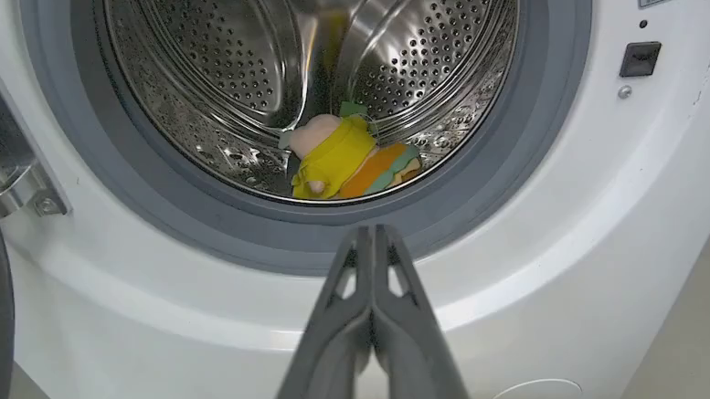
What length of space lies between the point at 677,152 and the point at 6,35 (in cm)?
42.9

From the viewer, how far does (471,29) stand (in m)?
0.632

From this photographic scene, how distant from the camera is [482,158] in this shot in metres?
0.353

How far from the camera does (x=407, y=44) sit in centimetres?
65.8

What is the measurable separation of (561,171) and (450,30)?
1.260ft

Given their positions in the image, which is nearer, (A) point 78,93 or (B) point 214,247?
(A) point 78,93

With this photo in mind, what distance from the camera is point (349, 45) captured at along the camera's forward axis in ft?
2.157

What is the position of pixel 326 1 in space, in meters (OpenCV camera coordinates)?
(-0.041, -0.270, 0.617)

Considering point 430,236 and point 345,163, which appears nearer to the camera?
point 430,236

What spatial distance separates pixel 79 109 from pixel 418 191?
0.264m

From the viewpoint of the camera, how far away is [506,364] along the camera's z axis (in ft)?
1.434

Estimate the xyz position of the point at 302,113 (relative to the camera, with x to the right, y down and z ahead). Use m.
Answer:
(-0.082, -0.129, 0.686)

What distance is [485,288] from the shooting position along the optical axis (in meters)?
0.392

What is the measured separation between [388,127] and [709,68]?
462mm

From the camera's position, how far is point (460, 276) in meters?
0.386

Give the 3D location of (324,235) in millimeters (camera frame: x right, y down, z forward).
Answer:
(-29, 33, 400)

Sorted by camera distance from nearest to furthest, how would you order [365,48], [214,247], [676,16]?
[676,16] → [214,247] → [365,48]

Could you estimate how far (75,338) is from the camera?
38.6 cm

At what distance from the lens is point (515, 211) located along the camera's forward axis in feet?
1.142

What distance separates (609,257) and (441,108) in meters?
0.374

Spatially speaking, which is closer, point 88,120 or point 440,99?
point 88,120

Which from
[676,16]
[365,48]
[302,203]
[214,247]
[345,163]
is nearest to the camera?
[676,16]

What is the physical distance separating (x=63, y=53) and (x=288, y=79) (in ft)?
1.371
